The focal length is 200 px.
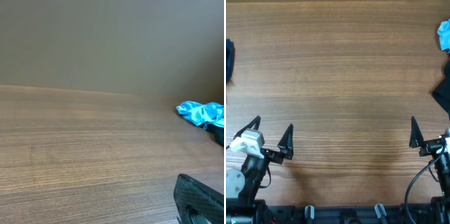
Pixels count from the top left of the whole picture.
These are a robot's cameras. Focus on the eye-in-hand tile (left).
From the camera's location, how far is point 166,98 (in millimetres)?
840

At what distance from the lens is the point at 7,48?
0.506 m

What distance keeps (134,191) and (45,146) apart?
0.592 ft

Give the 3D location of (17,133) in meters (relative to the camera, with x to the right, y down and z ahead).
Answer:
(-0.190, 0.043, 0.380)

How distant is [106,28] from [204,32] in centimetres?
37.6

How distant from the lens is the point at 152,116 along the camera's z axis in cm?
64.8

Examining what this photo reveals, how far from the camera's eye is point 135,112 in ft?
2.102

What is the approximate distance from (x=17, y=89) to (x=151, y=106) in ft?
1.432

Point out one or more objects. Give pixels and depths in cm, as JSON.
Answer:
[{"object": "plain beige wall", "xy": [78, 43], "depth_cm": 58.8}]

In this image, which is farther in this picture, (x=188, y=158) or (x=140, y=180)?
(x=188, y=158)

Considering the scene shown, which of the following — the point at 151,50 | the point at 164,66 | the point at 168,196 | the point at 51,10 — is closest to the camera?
the point at 168,196

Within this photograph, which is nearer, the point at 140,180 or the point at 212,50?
the point at 140,180

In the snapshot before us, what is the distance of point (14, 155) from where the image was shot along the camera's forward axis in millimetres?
328

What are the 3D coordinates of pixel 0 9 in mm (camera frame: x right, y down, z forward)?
(-273, -252, 456)

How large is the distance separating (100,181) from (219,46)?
74.4 centimetres

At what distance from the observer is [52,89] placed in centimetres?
61.3

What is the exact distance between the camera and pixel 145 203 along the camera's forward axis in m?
0.334

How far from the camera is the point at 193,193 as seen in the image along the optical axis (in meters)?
0.086
